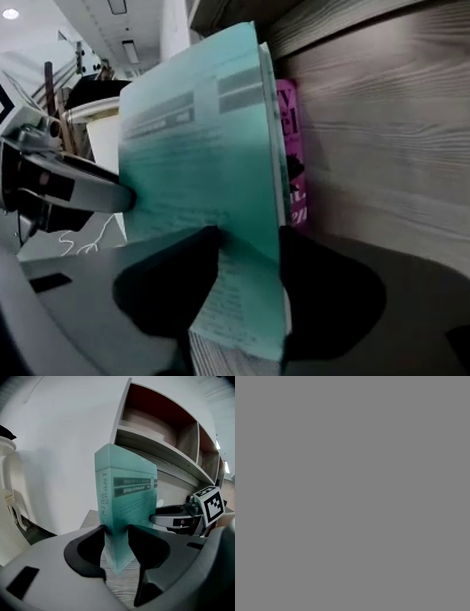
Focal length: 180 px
the point at (134,32) minus the point at (388,83) depth: 204.8 cm
3D distance between the point at (390,98) and the magenta book at (295,140): 14.2 cm
the magenta book at (295,140) camera depth: 24.3 cm
nearest pick (the point at (378,159), the point at (375,86)): the point at (375,86)
depth order the point at (309,14) vs the point at (299,177) - farther: the point at (299,177)
depth of the point at (390,98): 11.1 cm
